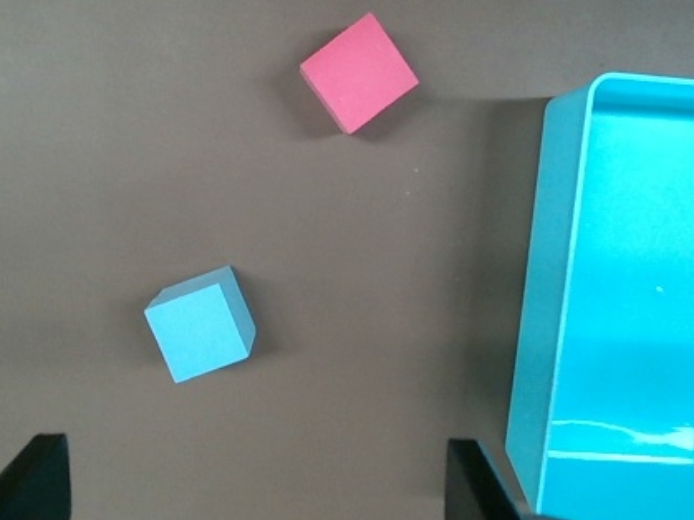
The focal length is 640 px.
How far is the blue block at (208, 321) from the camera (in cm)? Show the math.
Actual span ≈ 6.9 cm
Endpoints: (158, 342), (245, 307)
Apparent span = √((245 − 158)² + (342 − 307)²) = 94 px
Distance = focal length × actual span ÷ apparent span = 640 × 6.9 ÷ 94 = 47.0 cm
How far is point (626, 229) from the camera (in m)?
0.512
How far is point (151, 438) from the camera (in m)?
0.539
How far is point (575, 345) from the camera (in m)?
0.526
